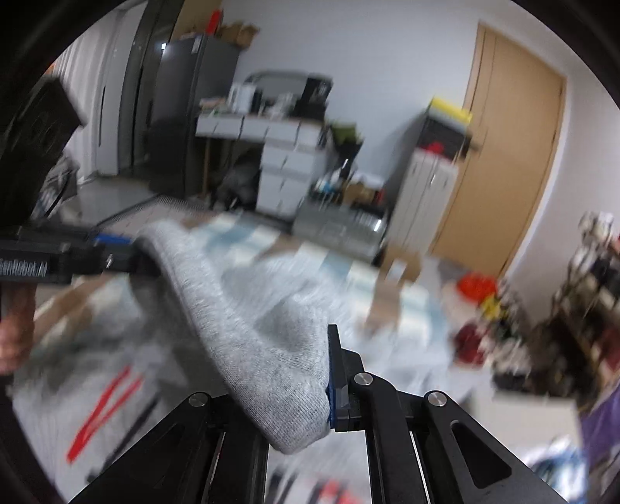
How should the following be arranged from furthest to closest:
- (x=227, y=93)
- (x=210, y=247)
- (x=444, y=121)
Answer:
(x=227, y=93), (x=444, y=121), (x=210, y=247)

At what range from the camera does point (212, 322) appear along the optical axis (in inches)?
3.10

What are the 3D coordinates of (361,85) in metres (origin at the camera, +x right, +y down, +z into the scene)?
(0.296, -1.265, 1.280)

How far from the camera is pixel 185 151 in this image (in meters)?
1.37

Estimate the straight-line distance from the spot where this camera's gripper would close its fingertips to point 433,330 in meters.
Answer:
0.37

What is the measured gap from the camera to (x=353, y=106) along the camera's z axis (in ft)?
4.53

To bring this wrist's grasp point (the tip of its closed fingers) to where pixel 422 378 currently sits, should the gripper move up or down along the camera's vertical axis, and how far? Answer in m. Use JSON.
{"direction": "down", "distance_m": 0.123}

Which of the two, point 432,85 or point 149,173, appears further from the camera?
point 149,173

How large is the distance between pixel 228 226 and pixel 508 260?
2.08 meters

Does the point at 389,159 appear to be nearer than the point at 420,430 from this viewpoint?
No

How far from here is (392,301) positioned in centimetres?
46.4

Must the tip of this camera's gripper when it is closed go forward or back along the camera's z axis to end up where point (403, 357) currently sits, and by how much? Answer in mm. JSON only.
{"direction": "forward", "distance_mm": 189}

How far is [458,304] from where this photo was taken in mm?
1252

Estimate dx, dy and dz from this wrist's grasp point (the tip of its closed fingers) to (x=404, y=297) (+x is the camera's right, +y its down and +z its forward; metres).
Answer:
(0.182, 0.026, 0.354)

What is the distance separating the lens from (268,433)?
2.14 inches

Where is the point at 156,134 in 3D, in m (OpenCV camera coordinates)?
(-1.256, -1.037, 1.326)

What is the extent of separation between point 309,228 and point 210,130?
0.96m

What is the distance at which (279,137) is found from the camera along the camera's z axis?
4.036 ft

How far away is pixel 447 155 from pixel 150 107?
7.213 ft

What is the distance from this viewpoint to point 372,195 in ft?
4.02

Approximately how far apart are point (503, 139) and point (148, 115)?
2.76m

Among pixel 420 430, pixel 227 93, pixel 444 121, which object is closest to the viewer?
pixel 420 430

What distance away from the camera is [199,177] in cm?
165.0

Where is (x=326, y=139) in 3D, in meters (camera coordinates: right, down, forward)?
(0.050, -0.794, 1.331)

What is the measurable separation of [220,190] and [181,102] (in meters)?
0.76

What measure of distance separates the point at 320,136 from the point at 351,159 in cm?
25.5

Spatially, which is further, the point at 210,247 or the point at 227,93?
the point at 227,93
